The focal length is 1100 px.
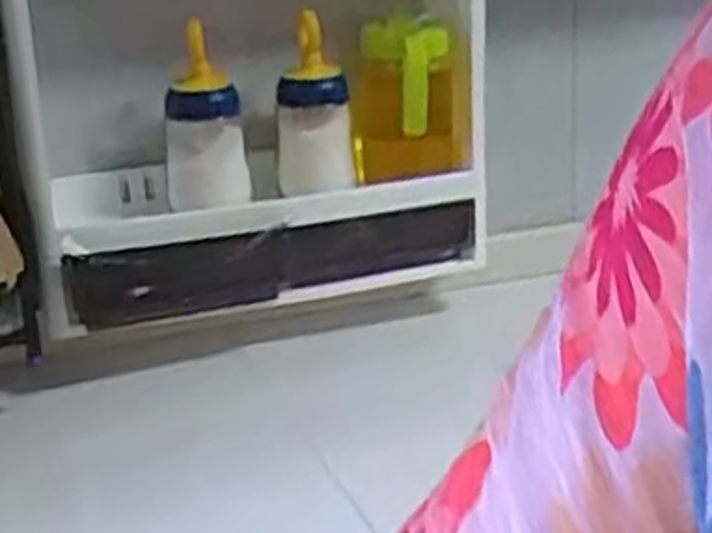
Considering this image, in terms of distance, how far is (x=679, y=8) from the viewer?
136.7 cm

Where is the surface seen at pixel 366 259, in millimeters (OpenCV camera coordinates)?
(10, -6, 1042)

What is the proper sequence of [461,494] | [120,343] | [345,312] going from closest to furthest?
[461,494] < [120,343] < [345,312]

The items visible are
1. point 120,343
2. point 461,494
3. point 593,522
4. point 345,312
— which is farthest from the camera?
point 345,312

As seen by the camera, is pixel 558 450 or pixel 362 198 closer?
pixel 558 450

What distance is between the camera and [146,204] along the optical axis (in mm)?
1139

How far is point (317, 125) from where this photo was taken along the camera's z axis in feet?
3.34

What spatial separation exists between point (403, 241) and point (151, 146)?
12.31 inches

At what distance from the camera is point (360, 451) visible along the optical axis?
1.11 m

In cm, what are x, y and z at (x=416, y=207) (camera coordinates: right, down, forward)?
(5.8, -5.6, 105.7)

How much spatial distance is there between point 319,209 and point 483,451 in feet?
2.52

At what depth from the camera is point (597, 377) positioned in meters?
0.23

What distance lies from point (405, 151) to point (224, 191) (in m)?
0.17

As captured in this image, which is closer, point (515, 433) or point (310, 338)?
point (515, 433)

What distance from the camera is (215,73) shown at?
1.07 metres

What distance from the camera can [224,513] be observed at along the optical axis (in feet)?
3.38

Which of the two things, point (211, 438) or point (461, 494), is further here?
point (211, 438)

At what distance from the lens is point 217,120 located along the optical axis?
1013 millimetres

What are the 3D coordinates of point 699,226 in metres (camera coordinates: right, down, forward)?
(0.064, -0.007, 0.208)

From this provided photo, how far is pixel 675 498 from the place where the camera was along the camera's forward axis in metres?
0.22

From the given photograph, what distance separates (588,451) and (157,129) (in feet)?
3.22

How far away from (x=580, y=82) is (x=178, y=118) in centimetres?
45.5

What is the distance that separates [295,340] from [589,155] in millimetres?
415
